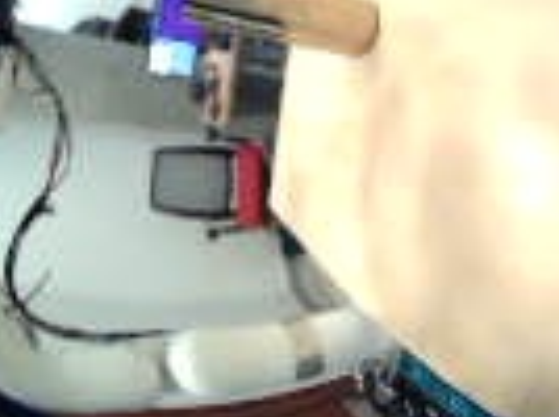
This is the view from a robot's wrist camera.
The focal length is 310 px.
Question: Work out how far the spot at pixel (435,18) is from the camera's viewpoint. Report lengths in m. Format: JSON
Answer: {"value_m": 0.29}

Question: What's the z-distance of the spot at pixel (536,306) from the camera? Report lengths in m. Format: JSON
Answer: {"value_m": 0.24}

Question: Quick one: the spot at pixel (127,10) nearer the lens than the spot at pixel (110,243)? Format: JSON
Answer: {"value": false}

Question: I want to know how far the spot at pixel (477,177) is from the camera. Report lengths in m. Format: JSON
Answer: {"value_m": 0.28}

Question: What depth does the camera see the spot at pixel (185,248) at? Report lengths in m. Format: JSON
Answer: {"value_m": 2.36}

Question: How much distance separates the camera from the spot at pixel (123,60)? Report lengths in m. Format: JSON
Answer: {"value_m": 2.17}

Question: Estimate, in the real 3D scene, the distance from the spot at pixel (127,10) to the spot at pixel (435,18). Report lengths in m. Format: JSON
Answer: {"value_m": 3.34}

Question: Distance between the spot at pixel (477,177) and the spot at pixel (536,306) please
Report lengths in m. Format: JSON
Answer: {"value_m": 0.14}

